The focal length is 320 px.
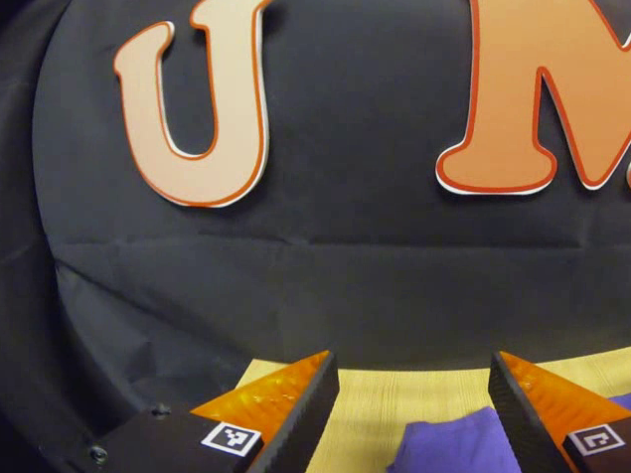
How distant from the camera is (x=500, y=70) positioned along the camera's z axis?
0.225 meters

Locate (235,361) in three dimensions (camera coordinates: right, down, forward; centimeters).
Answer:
(-18.9, 29.5, 62.5)

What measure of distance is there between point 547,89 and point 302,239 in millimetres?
342

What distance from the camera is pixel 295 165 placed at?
1.168 ft

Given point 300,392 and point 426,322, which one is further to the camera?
point 426,322

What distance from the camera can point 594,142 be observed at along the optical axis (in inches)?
8.48

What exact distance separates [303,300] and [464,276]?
23.3 cm

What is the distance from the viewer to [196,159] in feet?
1.240

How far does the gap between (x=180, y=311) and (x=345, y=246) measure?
0.393 meters

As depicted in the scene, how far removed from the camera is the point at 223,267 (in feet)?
1.583

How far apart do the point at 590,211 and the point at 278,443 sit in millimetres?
385

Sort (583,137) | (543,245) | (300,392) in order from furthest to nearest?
(543,245)
(583,137)
(300,392)

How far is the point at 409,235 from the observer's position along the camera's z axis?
351mm

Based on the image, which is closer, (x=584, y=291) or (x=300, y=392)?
(x=300, y=392)

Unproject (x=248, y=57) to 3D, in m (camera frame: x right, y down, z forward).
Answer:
(-0.088, -0.214, 0.290)

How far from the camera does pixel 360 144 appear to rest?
32.0 centimetres

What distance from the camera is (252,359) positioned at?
23.85 inches

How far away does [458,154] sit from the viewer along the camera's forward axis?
0.922 ft

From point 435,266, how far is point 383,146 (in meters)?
0.175

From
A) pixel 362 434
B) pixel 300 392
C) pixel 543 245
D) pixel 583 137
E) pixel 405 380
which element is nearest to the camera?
pixel 300 392

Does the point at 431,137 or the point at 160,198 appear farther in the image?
the point at 160,198

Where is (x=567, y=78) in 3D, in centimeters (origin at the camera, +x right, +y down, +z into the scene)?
(22.9, -18.2, 19.8)

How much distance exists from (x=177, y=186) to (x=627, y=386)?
823 mm
